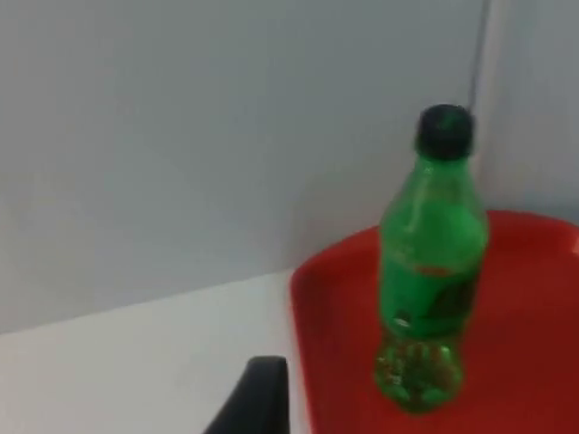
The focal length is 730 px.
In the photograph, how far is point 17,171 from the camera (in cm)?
49.3

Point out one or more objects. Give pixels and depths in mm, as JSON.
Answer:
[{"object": "tray", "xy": [556, 383], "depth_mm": 528}]

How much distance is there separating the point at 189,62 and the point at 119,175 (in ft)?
0.332

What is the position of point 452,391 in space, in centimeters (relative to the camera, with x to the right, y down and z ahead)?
(11.5, 12.3, 51.6)

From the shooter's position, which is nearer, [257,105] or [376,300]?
[257,105]

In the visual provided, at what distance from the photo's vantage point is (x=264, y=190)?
1.823 feet

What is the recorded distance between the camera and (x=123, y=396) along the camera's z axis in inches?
21.67

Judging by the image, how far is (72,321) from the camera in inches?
23.79

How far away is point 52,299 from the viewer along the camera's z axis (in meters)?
0.584

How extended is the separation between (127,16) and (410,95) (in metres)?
0.205

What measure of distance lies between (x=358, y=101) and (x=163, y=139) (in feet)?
0.454

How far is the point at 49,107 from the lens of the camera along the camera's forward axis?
0.464 m

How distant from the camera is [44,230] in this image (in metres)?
0.533

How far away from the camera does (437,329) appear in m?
0.440

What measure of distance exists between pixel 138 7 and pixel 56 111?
3.48 inches

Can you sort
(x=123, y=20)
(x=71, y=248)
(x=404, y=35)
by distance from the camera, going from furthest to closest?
(x=71, y=248) > (x=404, y=35) > (x=123, y=20)

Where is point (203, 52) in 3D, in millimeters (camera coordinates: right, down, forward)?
(-53, -103, 460)

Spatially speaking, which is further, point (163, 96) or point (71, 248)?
point (71, 248)
